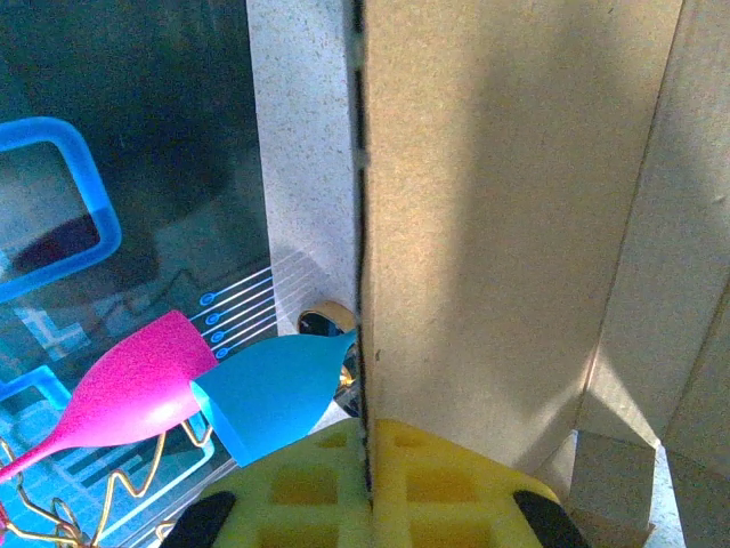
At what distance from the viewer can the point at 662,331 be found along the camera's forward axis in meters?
0.205

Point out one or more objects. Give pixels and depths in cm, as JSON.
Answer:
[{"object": "blue goblet", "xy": [280, 394], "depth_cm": 30.0}, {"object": "box", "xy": [491, 206], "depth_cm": 11.9}]

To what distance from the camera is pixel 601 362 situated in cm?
22.6

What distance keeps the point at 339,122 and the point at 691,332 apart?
24.9cm

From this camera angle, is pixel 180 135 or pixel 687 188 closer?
pixel 687 188

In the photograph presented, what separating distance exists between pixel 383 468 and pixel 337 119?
0.961ft

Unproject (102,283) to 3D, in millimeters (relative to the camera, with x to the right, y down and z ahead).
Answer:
(-238, 5, 398)

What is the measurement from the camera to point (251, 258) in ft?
1.686

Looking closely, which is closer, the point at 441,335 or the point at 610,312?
the point at 441,335

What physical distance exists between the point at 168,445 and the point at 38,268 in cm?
37.1

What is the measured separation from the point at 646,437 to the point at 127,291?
428mm

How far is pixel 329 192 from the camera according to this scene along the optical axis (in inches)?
14.80

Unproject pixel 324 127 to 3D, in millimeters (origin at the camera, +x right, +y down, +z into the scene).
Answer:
(-32, -115, 338)

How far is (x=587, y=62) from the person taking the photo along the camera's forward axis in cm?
12.2

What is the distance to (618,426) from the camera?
9.65 inches

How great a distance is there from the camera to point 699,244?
0.177 m

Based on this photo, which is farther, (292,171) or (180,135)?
(292,171)

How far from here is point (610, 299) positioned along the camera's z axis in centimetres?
20.7
